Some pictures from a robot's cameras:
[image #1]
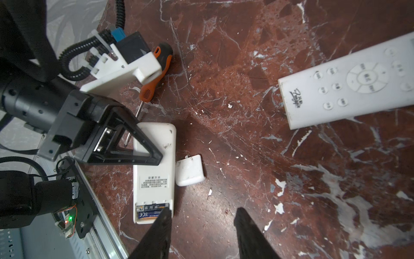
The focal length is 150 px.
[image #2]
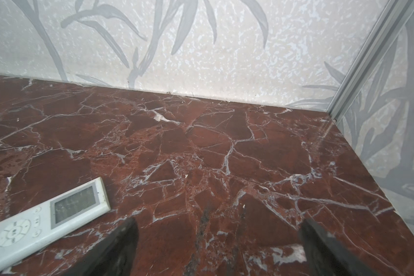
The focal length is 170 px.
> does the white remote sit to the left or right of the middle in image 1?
right
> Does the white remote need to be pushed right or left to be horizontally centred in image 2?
right
